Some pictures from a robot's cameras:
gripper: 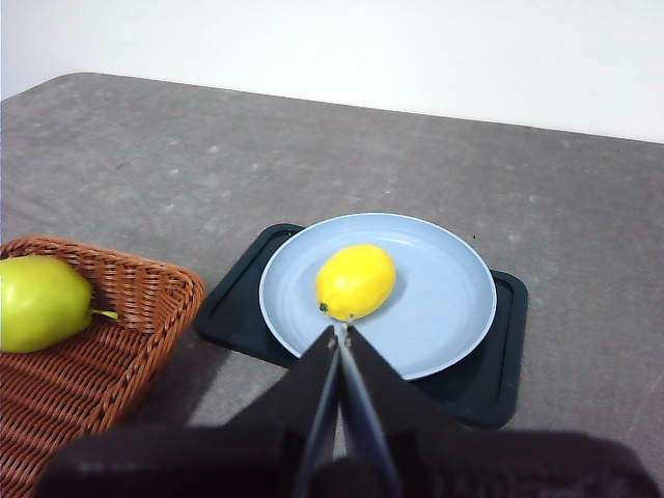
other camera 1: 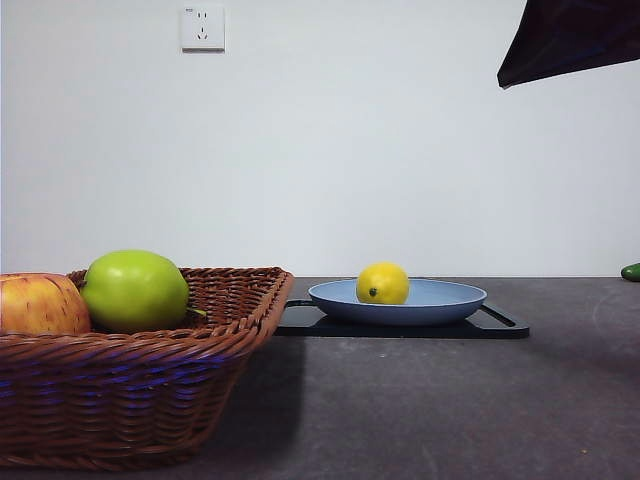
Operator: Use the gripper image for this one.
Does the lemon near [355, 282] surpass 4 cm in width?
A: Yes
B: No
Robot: A: Yes
